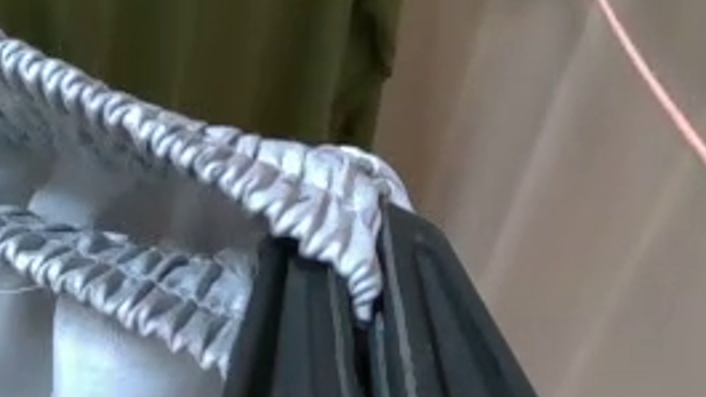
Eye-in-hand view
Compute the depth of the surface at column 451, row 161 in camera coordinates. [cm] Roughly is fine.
72cm.
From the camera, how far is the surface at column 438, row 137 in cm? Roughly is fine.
71cm.
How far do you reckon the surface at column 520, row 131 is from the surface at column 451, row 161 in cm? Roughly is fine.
6cm.
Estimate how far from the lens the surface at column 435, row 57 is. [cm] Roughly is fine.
68cm.
